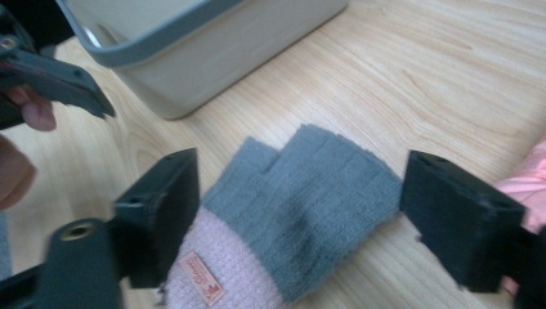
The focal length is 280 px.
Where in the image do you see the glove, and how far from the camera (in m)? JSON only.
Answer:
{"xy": [309, 193], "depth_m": 0.190}

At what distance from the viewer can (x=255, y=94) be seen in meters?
0.266

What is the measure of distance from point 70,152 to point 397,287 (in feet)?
0.995

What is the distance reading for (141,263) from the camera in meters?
0.071

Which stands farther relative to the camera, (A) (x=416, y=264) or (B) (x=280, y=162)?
(B) (x=280, y=162)

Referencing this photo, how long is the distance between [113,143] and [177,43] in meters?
0.124

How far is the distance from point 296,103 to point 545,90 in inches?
7.35

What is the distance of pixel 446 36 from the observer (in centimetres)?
25.8

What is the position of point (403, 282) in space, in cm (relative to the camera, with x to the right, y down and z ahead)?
(7.6, 7.4, 16.1)

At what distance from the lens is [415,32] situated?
0.269 meters

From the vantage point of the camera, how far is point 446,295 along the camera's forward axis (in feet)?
0.504

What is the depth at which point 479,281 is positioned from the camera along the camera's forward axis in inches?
2.66

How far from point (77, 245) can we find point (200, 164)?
176 mm

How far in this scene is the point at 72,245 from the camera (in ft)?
0.198

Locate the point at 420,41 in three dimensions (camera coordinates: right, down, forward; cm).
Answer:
(13.9, -10.5, 26.1)

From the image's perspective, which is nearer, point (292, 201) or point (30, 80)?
point (30, 80)

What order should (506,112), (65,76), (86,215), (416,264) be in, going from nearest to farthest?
(65,76) < (416,264) < (506,112) < (86,215)

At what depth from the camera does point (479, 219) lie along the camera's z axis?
63 millimetres
